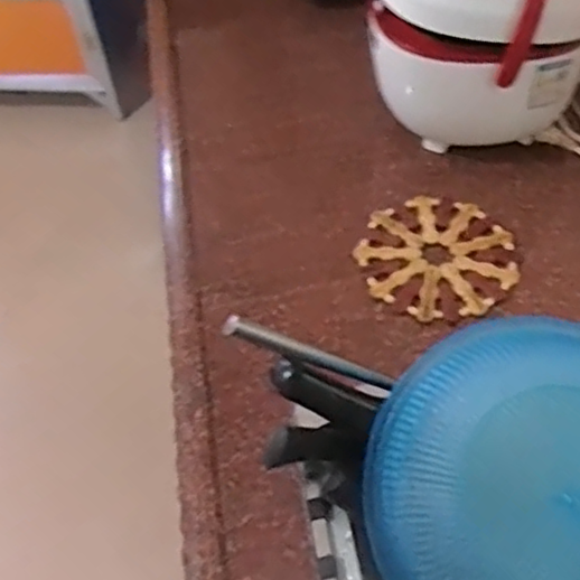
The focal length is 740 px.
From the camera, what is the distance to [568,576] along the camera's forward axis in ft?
1.537

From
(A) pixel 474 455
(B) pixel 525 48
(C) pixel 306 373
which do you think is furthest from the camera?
(B) pixel 525 48

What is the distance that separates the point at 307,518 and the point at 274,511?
30 millimetres

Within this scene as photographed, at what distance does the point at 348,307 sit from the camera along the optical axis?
0.701 metres

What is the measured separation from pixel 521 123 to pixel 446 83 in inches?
3.98

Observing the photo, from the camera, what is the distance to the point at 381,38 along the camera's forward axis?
72.7 centimetres

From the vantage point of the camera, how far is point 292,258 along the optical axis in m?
0.742

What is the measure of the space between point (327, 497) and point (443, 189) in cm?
37.2

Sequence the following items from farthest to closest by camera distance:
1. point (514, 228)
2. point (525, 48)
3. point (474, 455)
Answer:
1. point (514, 228)
2. point (525, 48)
3. point (474, 455)

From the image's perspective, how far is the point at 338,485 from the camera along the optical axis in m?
0.576

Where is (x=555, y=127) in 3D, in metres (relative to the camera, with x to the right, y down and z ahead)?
(0.307, -0.188, 0.806)

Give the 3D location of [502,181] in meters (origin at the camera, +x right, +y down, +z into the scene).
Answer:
(0.240, -0.122, 0.802)

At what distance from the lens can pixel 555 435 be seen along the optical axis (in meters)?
0.467

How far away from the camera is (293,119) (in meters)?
0.887

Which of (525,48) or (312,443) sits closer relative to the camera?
(312,443)

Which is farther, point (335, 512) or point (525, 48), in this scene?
point (525, 48)

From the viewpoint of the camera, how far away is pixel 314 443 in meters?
0.589

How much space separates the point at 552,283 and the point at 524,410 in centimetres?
26.9

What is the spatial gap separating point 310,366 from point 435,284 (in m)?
0.194

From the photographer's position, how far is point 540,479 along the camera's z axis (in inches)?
18.42

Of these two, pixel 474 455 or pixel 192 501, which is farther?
pixel 192 501

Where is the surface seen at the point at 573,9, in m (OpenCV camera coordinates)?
(0.269, -0.266, 0.651)

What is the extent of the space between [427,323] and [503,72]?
0.844 ft
